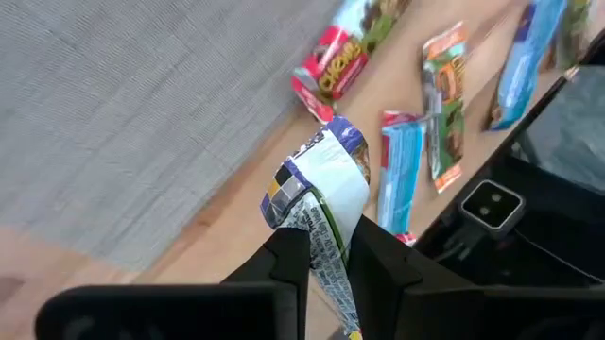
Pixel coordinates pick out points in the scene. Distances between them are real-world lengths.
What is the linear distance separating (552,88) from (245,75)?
369 millimetres

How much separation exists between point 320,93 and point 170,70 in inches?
3.11

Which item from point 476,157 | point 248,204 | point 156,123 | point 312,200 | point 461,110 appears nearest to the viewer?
point 312,200

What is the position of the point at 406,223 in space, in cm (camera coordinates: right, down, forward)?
(9.2, 4.6, 27.7)

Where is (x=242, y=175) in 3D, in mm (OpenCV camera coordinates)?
(-38, 2, 185)

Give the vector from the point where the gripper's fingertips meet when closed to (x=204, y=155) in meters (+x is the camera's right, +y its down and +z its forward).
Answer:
(-0.065, -0.029, 0.058)

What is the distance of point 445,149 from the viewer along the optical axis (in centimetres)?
26.5

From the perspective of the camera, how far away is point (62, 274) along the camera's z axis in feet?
0.51

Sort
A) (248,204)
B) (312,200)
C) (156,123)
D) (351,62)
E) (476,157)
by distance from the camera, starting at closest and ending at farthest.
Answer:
(312,200), (156,123), (351,62), (248,204), (476,157)

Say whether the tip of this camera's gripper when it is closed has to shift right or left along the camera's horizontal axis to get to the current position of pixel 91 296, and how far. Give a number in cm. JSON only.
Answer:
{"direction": "left", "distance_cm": 3.4}

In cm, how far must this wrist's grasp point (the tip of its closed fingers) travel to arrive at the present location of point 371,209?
16.0

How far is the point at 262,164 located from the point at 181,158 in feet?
0.16

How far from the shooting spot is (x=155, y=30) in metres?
0.13

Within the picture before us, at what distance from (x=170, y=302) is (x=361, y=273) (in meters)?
0.06

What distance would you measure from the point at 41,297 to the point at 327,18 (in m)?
0.21

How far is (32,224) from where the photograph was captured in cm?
13.8

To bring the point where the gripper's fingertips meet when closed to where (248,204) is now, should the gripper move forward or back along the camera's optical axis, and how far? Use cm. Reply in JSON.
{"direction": "forward", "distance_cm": 8.7}

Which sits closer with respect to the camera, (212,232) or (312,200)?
(312,200)

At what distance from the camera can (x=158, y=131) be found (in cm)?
14.9

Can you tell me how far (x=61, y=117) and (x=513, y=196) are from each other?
0.36 meters

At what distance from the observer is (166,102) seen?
14.6 centimetres

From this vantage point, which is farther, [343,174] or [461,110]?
[461,110]

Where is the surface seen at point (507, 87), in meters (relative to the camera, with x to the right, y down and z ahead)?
(0.186, -0.079, 0.279)

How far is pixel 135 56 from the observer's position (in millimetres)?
131

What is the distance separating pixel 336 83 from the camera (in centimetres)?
17.4

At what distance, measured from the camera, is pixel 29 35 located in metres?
0.11

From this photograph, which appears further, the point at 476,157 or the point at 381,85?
the point at 476,157
